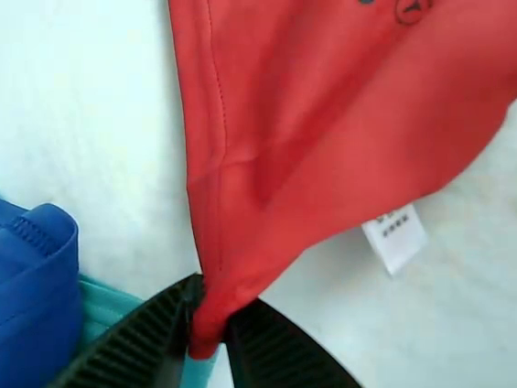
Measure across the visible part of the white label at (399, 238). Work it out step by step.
Real span: about 2.1 cm
Edges: (374, 251), (423, 227)
Span in pixels = sqrt((423 - 374)^2 + (251 - 227)^2) = 55 px
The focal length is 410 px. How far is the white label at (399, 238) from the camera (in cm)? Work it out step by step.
Depth = focal length * real span / span in pixels = 410 * 2.1 / 55 = 15.7 cm
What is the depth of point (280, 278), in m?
0.169
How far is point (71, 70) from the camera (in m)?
0.198
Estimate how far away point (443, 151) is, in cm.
14.1
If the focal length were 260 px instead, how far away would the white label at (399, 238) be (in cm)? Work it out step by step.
Depth = focal length * real span / span in pixels = 260 * 2.1 / 55 = 9.9 cm
